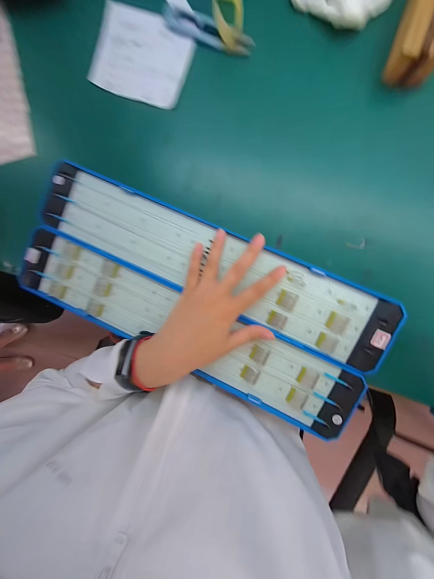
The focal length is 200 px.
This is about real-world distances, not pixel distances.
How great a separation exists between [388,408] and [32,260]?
2.052ft

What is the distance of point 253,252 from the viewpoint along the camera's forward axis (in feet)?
0.71

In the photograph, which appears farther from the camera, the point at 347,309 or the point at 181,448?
the point at 347,309

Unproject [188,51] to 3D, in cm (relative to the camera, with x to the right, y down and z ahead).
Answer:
(-3.3, -27.8, 23.4)

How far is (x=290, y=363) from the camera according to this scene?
23.9 cm

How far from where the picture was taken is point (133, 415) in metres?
0.22

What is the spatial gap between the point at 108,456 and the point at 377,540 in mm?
272

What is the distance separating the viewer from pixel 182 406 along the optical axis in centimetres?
22.0

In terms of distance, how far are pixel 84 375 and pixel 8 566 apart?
6.11 inches

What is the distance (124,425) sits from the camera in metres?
0.21

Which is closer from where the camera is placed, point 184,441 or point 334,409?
point 184,441

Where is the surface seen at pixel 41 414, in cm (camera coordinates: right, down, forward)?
(-18.0, 12.8, 20.6)

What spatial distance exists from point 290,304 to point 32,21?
508 mm

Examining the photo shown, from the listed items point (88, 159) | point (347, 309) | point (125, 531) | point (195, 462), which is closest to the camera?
point (125, 531)

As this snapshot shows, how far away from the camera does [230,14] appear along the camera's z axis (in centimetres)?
21.1

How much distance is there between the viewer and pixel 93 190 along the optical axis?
0.25m

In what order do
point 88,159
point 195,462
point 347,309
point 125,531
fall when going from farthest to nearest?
1. point 88,159
2. point 347,309
3. point 195,462
4. point 125,531

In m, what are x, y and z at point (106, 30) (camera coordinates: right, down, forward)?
(-0.134, -0.313, 0.243)

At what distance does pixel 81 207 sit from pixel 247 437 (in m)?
0.35

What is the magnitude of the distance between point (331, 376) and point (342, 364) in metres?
0.02

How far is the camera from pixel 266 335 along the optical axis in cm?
22.1

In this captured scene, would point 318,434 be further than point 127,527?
Yes

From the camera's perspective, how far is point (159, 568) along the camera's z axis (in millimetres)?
131
